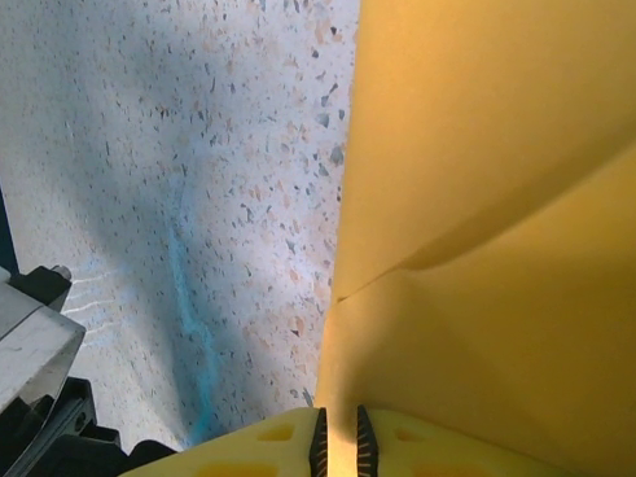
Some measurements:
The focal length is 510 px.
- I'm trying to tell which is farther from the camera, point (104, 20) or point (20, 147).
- Point (20, 147)
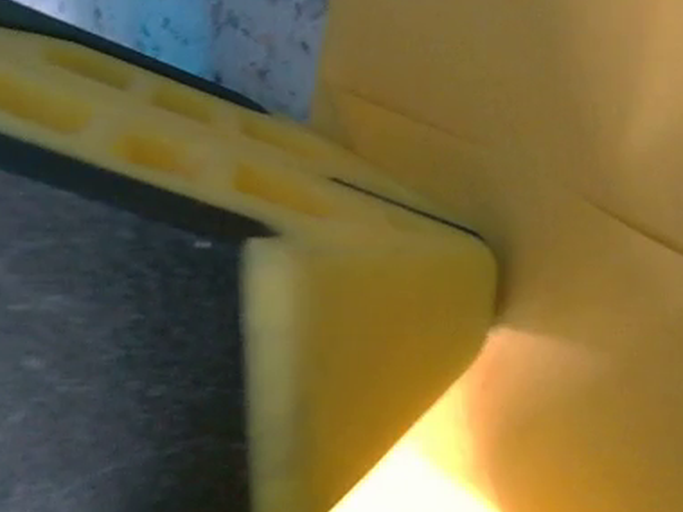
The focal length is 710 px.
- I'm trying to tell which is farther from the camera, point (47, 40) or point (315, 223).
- Point (47, 40)
